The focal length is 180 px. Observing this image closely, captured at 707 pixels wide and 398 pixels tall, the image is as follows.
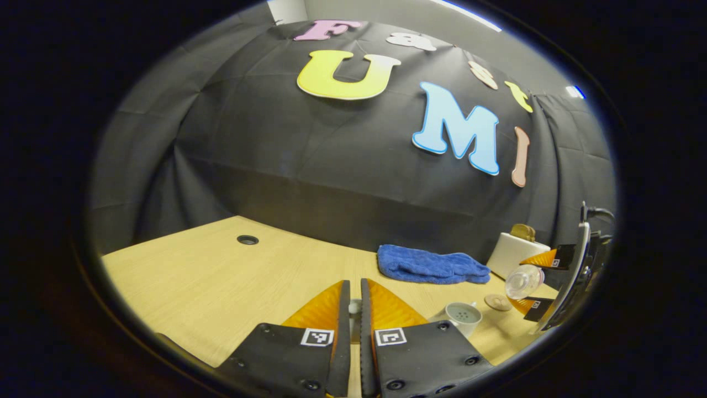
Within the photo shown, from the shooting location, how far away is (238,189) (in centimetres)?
52.8

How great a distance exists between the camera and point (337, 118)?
20.07 inches

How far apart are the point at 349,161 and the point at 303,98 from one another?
31.3cm

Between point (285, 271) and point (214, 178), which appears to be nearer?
point (285, 271)

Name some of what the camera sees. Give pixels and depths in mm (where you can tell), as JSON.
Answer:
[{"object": "teapot", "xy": [463, 317]}, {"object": "blue towel", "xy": [432, 265], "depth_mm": 442}, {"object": "coaster", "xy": [497, 302]}, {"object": "table", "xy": [210, 276]}]

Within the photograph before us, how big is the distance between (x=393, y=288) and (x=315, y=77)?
2.546 feet

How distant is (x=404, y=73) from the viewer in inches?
19.52

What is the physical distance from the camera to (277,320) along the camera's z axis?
17.0cm

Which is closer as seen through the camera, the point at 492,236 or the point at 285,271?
the point at 285,271

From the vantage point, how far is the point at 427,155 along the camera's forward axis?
52.3 centimetres

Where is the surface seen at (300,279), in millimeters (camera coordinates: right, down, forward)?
(-101, 167, 299)

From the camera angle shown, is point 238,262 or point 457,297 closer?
point 238,262

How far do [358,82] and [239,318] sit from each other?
750mm

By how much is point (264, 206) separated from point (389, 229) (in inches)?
16.76

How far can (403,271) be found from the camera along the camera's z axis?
0.404 metres

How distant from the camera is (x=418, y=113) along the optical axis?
20.06 inches

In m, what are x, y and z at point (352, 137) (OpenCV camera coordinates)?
(-0.004, -0.233, 0.518)

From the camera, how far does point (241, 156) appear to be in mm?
501
